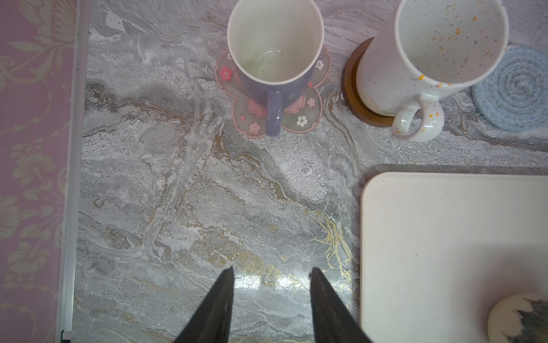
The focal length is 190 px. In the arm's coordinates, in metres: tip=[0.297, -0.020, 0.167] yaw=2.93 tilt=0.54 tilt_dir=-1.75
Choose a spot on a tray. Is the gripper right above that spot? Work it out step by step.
Tray: pixel (444, 237)
Where the gripper would land: (272, 218)
Error right in the picture ≈ 0.217 m
Error up in the picture ≈ -0.023 m
Picture right, in the arm's axes = (cos(yaw), sin(yaw)) = (cos(2.93), sin(2.93)) = (-0.978, 0.210)
Picture up, in the arm's axes = (-sin(yaw), cos(yaw)) = (-0.210, -0.978)
Move = error right × picture right + error up × picture up = 0.217 × (-0.978, 0.210) + (-0.023) × (-0.210, -0.978) = (-0.207, 0.068) m
New position = tip + move = (0.297, -0.020) + (-0.207, 0.068) = (0.090, 0.048) m
Distance to move = √((-0.207)² + 0.068²) = 0.218 m
Lined up (within 0.02 m)? 0.218 ≥ 0.02, so no
